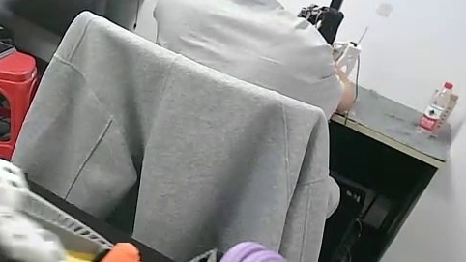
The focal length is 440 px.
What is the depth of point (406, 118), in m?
1.936
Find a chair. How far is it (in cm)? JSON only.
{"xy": [191, 149], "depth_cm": 77.2}
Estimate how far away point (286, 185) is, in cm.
77.4
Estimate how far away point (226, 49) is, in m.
0.898
